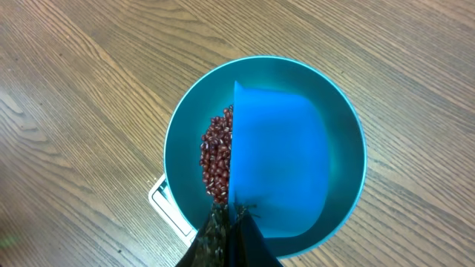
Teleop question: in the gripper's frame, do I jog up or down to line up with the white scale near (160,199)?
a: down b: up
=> a: down
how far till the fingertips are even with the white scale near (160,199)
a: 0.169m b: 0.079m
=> a: 0.169m
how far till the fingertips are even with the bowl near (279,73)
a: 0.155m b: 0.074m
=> a: 0.155m
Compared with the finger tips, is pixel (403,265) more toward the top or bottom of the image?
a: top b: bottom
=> b: bottom
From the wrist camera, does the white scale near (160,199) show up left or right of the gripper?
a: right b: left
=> b: left
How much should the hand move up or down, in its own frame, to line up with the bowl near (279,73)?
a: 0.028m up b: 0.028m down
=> a: 0.028m up
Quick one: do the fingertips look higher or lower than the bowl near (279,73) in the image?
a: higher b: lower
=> b: lower
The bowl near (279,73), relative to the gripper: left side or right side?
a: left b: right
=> b: right
